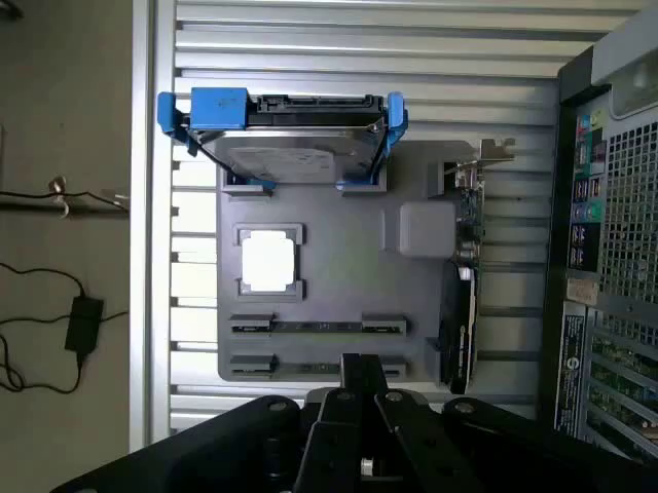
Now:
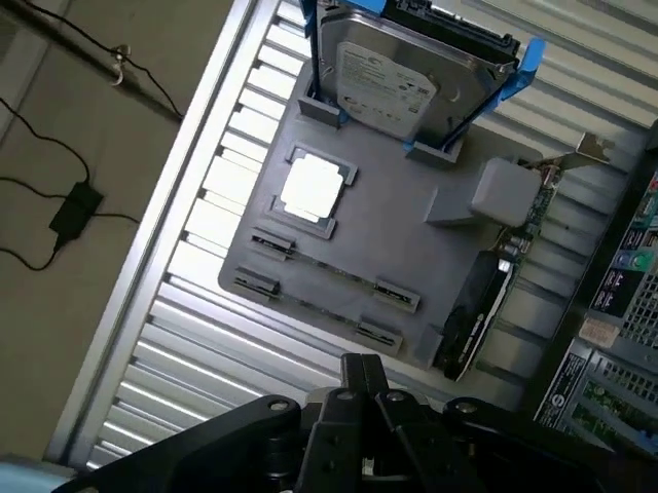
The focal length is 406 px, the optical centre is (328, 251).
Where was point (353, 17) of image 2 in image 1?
[224, 135]
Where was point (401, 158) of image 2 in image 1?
[339, 199]
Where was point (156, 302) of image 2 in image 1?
[172, 415]
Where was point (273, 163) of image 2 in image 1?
[226, 251]
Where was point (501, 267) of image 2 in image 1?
[463, 276]
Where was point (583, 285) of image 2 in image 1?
[552, 247]
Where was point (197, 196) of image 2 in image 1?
[171, 306]
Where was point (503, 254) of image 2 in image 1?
[461, 260]
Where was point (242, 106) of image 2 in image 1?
[177, 208]
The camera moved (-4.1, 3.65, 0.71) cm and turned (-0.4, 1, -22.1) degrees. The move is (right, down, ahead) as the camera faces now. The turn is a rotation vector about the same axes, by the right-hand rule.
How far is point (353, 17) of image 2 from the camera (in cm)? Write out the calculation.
In image 1: (224, 135)
Lens distortion: small
Corrected for the turn = (224, 135) rotated by (0.4, -1, 22.1) degrees = (269, 99)
Disparity in x = 269 - 353 = -84 px
Pixels from centre = 269 - 328 = -59 px
Depth = (focal length * move right - pixels from centre * move ahead) / disparity = (406 * (-4.1) - (-59) * 0.71) / (-84) = (-1664.6 - (-41.89)) / (-84) = -1622.71 / (-84) = 19.3 cm
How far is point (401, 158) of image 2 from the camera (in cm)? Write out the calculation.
In image 1: (339, 199)
Lens distortion: small
Corrected for the turn = (339, 199) rotated by (0.4, -1, 22.1) degrees = (351, 203)
Disparity in x = 351 - 401 = -50 px
Pixels from centre = 351 - 328 = 23 px
Depth = (focal length * move right - pixels from centre * move ahead) / disparity = (406 * (-4.1) - 23 * 0.71) / (-50) = (-1664.6 - 16.33) / (-50) = -1680.93 / (-50) = 33.6 cm
